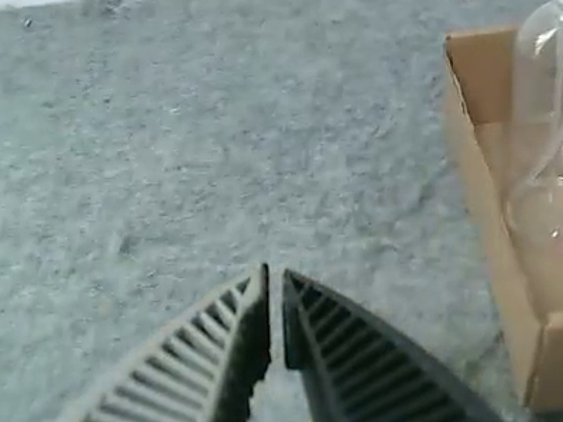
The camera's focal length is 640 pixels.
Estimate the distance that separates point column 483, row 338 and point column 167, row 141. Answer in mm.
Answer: Roughly 162mm.
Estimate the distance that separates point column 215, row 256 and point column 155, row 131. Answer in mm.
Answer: Best guess: 79mm.
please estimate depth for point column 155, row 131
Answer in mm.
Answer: Looks like 296mm.
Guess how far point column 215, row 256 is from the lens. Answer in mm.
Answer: 248mm from the camera.
